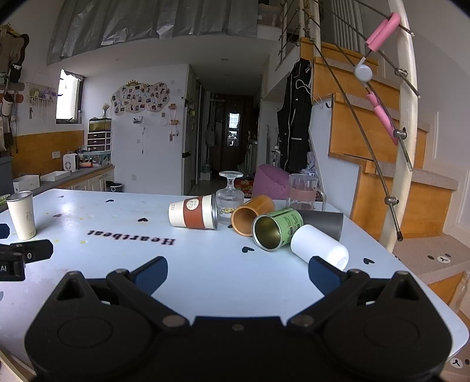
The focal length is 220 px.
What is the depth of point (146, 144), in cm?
270.4
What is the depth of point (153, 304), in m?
0.061
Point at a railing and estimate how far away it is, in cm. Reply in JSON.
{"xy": [405, 132], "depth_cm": 39.1}
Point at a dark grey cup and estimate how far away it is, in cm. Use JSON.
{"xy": [326, 223], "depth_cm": 42.1}
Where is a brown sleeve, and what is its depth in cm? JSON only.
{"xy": [192, 216], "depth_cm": 45.5}
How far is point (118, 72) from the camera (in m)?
2.339
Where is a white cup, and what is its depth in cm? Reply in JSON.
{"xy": [319, 247], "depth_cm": 33.5}
